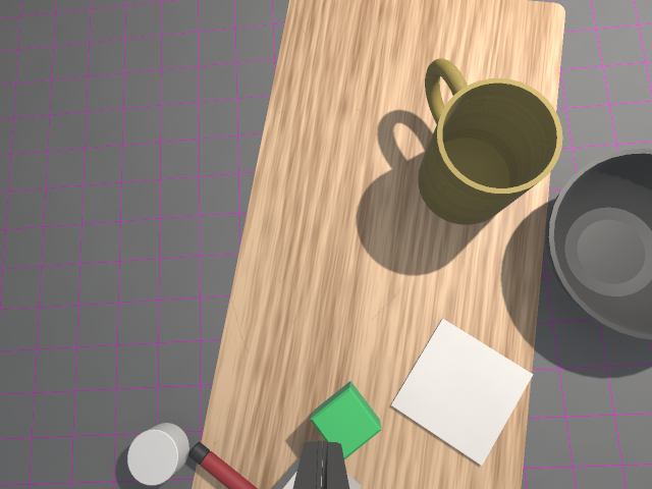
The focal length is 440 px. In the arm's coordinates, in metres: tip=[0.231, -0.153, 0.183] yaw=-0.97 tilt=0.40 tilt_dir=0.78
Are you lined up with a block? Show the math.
Block: at (346, 420)
Going straight down, the gripper lands at: (345, 366)
Error right in the image ≈ 0.002 m
Error up in the image ≈ -0.028 m
Image right, in the arm's axes = (cos(yaw), sin(yaw)) = (cos(-0.97), sin(-0.97)) = (0.565, -0.825)
Image up, in the arm's axes = (-sin(yaw), cos(yaw)) = (0.825, 0.565)
Move = error right × image right + error up × image up = 0.002 × (0.565, -0.825) + (-0.028) × (0.825, 0.565) = (-0.022, -0.017) m
Goal = tip + move = (0.231, -0.153) + (-0.022, -0.017) = (0.209, -0.170) m
Distance to move = √((-0.022)² + (-0.017)²) = 0.028 m
Lined up (within 0.02 m)? 0.028 ≥ 0.02, so no
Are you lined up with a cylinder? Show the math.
Cylinder: at (158, 453)
Going straight down, the gripper lands at: (345, 366)
Error right in the image ≈ -0.121 m
Error up in the image ≈ -0.059 m
Image right, in the arm's axes = (cos(yaw), sin(yaw)) = (cos(-0.97), sin(-0.97)) = (0.565, -0.825)
Image up, in the arm's axes = (-sin(yaw), cos(yaw)) = (0.825, 0.565)
Move = error right × image right + error up × image up = -0.121 × (0.565, -0.825) + (-0.059) × (0.825, 0.565) = (-0.117, 0.066) m
Goal = tip + move = (0.231, -0.153) + (-0.117, 0.066) = (0.114, -0.087) m
Distance to move = √((-0.117)² + 0.066²) = 0.134 m
Lined up (within 0.02 m)? 0.134 ≥ 0.02, so no
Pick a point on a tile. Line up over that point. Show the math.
Tile: at (462, 390)
Going straight down, the gripper lands at: (345, 366)
Error right in the image ≈ 0.080 m
Error up in the image ≈ -0.012 m
Image right, in the arm's axes = (cos(yaw), sin(yaw)) = (cos(-0.97), sin(-0.97)) = (0.565, -0.825)
Image up, in the arm's axes = (-sin(yaw), cos(yaw)) = (0.825, 0.565)
Move = error right × image right + error up × image up = 0.080 × (0.565, -0.825) + (-0.012) × (0.825, 0.565) = (0.035, -0.073) m
Goal = tip + move = (0.231, -0.153) + (0.035, -0.073) = (0.266, -0.226) m
Distance to move = √(0.035² + (-0.073)²) = 0.081 m
Lined up already (within 0.02 m)? 0.081 ≥ 0.02, so no
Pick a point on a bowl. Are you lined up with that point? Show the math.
Bowl: at (606, 240)
Going straight down, the gripper lands at: (345, 366)
Error right in the image ≈ 0.180 m
Error up in the image ≈ 0.093 m
Image right, in the arm's axes = (cos(yaw), sin(yaw)) = (cos(-0.97), sin(-0.97)) = (0.565, -0.825)
Image up, in the arm's axes = (-sin(yaw), cos(yaw)) = (0.825, 0.565)
Move = error right × image right + error up × image up = 0.180 × (0.565, -0.825) + 0.093 × (0.825, 0.565) = (0.178, -0.096) m
Goal = tip + move = (0.231, -0.153) + (0.178, -0.096) = (0.409, -0.249) m
Distance to move = √(0.178² + (-0.096)²) = 0.202 m
Lined up (within 0.02 m)? 0.202 ≥ 0.02, so no
